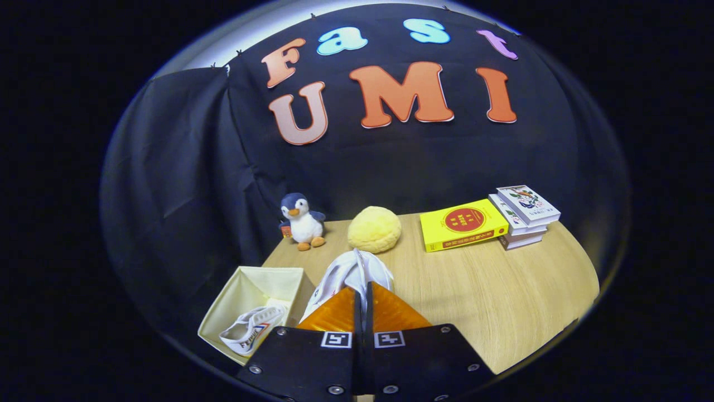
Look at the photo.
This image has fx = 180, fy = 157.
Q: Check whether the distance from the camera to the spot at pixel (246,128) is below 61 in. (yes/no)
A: Yes.
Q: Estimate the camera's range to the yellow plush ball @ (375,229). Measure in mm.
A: 493 mm.
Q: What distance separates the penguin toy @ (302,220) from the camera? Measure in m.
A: 0.60 m.
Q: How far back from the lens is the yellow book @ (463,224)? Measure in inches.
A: 19 in.
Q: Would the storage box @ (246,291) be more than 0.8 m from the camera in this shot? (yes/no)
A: No.
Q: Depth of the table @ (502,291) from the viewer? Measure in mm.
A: 286 mm.
